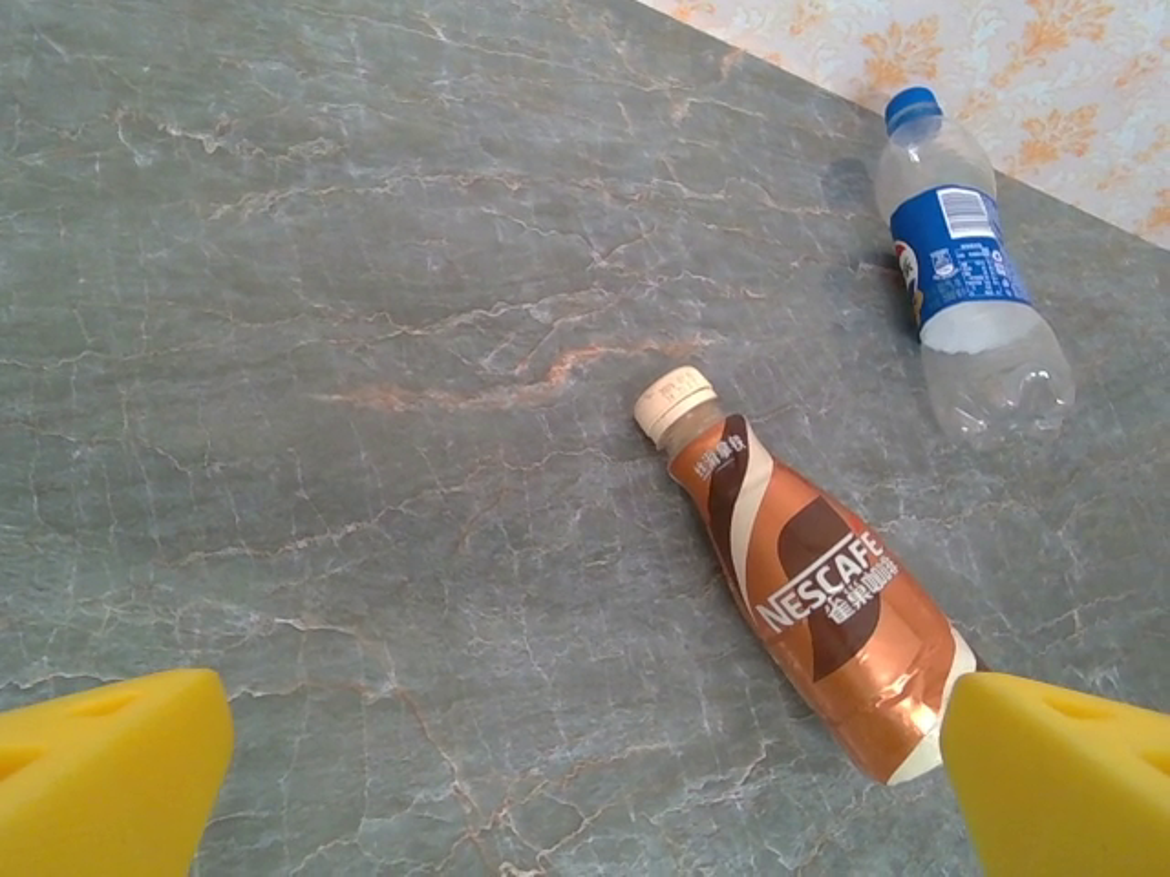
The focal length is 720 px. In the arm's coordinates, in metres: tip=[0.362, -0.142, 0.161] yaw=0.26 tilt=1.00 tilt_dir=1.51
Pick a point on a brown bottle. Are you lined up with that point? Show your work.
Brown bottle: pixel (805, 585)
Going straight down, the gripper lands at: (376, 761)
Gap right in the picture ≈ 0.129 m
Gap up in the picture ≈ 0.056 m
Picture right, in the arm's axes = (cos(yaw), sin(yaw)) = (cos(0.26), sin(0.26)) = (0.966, 0.257)
Picture up, in the arm's axes = (-sin(yaw), cos(yaw)) = (-0.257, 0.966)
Move = gap right · picture right + gap up · picture up = 0.129 · (0.966, 0.257) + 0.056 · (-0.257, 0.966) = (0.110, 0.087) m
Target = tip + move = (0.362, -0.142) + (0.110, 0.087) = (0.472, -0.055) m
Distance to move = √(0.110² + 0.087²) = 0.140 m
Lined up (within 0.02 m)? 0.140 ≥ 0.02, so no
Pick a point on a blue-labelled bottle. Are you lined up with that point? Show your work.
Blue-labelled bottle: pixel (960, 274)
Going straight down, the gripper lands at: (376, 761)
Gap right in the picture ≈ 0.257 m
Gap up in the picture ≈ 0.231 m
Picture right, in the arm's axes = (cos(yaw), sin(yaw)) = (cos(0.26), sin(0.26)) = (0.966, 0.257)
Picture up, in the arm's axes = (-sin(yaw), cos(yaw)) = (-0.257, 0.966)
Move = gap right · picture right + gap up · picture up = 0.257 · (0.966, 0.257) + 0.231 · (-0.257, 0.966) = (0.189, 0.289) m
Target = tip + move = (0.362, -0.142) + (0.189, 0.289) = (0.551, 0.147) m
Distance to move = √(0.189² + 0.289²) = 0.345 m
Lined up (within 0.02 m)? 0.345 ≥ 0.02, so no
